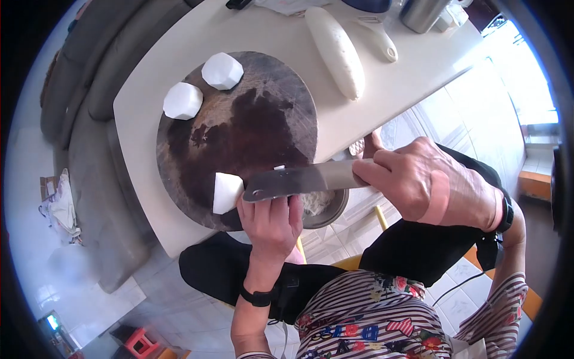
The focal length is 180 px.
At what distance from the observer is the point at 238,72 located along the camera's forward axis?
242 mm

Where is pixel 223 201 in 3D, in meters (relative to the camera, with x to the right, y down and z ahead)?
(-0.086, 0.017, 0.242)

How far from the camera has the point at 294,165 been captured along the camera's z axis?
25.7 centimetres

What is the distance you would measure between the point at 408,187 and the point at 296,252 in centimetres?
57.7

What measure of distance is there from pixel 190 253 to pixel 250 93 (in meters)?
0.342

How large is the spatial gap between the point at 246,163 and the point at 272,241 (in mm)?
123

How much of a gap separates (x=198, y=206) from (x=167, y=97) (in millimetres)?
202

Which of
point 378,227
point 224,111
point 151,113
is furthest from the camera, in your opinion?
point 378,227

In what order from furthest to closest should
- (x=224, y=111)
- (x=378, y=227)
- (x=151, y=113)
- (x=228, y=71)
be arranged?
(x=378, y=227) → (x=151, y=113) → (x=224, y=111) → (x=228, y=71)

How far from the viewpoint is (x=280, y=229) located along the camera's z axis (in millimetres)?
223

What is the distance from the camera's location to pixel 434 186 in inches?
4.57

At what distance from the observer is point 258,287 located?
27.5cm

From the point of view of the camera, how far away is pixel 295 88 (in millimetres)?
240

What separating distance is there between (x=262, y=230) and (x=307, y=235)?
2.003 feet

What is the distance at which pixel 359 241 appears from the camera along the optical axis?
2.521ft

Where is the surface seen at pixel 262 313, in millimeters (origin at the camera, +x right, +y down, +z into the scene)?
(-45, 236, 292)

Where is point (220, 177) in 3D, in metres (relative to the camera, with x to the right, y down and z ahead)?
(-0.089, -0.016, 0.241)

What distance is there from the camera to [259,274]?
273 millimetres

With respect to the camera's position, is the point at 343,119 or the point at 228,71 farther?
the point at 343,119

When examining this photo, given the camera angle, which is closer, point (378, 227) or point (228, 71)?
point (228, 71)

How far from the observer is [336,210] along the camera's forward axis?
71.4cm

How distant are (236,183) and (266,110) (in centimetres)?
11.5

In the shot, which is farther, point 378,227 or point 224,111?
point 378,227
